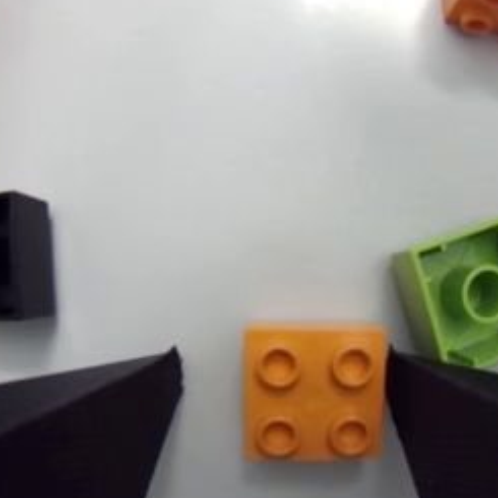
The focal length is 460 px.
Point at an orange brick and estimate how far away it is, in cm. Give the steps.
Location: (316, 393)
Opposite edges: (244, 392), (383, 392)
Apparent size = 383 - 244 = 139 px
Real size ≈ 3.1 cm
Depth = focal length · real size / apparent size = 460 · 3.1 / 139 = 10.3 cm
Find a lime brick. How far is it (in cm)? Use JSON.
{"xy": [482, 291], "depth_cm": 10.5}
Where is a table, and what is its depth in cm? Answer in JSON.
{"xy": [220, 94], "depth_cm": 12.2}
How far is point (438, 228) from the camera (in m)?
0.119
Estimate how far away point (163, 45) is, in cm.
12.3
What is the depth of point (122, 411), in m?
0.077
